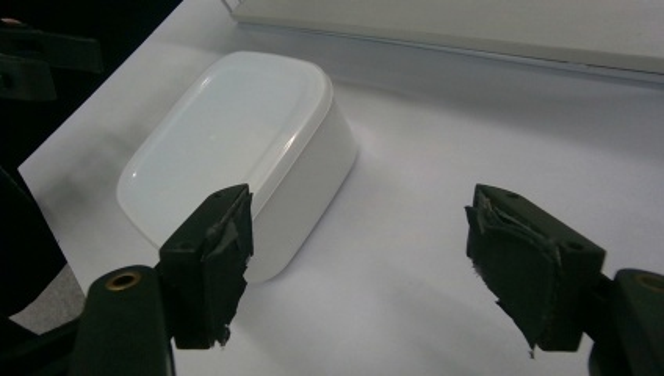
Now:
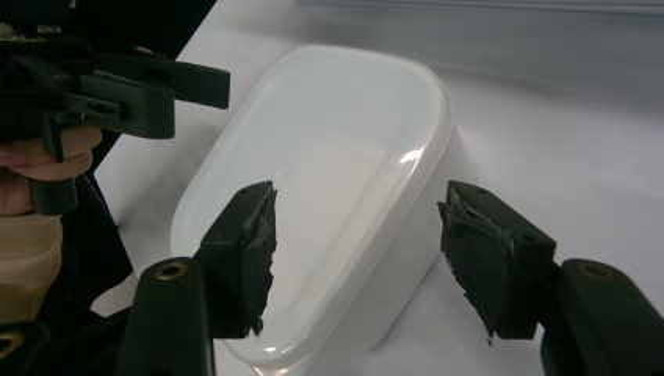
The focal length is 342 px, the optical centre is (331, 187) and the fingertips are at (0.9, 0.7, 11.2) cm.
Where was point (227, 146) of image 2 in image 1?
[171, 119]
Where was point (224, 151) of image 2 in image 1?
[168, 123]
